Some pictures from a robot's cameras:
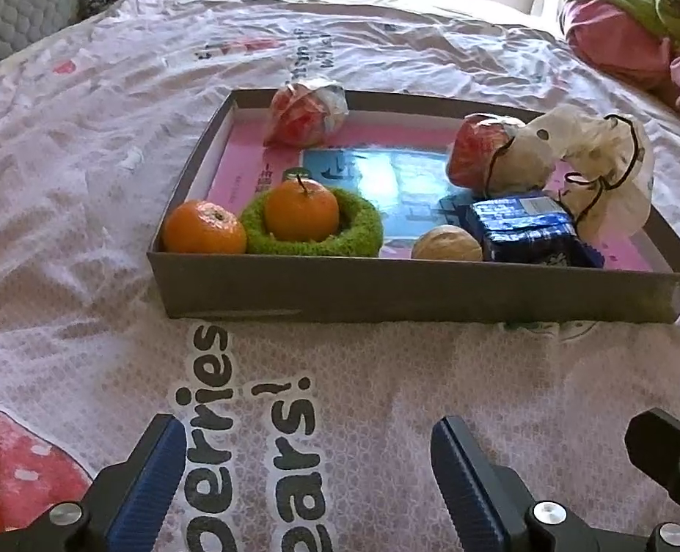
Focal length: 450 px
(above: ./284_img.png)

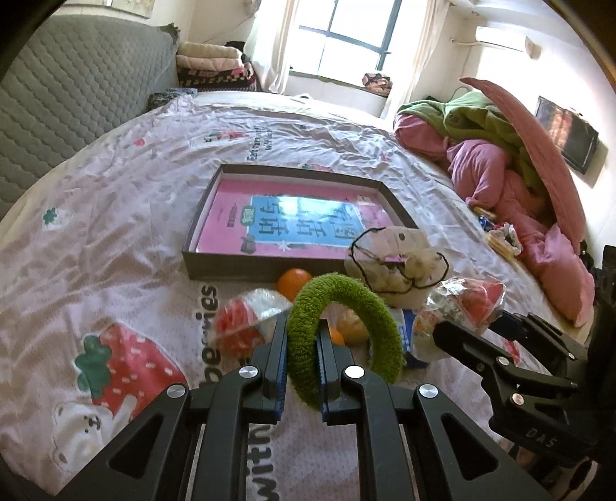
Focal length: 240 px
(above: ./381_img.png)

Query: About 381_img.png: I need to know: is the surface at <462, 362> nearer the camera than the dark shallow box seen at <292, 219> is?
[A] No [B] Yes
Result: [B]
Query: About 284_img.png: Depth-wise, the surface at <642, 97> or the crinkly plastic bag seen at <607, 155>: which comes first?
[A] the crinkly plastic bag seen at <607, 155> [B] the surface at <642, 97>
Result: [A]
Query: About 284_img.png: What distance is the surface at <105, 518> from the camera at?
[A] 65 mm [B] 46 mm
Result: [A]
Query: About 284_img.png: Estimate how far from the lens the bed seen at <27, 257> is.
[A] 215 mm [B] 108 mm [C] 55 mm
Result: [A]
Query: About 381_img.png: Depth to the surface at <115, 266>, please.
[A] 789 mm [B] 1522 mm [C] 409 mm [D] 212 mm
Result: [D]
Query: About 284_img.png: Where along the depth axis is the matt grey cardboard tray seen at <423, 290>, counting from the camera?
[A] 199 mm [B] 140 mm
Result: [A]
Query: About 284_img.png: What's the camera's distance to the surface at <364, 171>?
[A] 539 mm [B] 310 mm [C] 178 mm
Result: [B]
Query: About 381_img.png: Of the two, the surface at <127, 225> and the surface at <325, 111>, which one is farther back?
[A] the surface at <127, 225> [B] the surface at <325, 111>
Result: [B]
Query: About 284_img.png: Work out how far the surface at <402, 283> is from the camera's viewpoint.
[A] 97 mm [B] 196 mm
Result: [B]
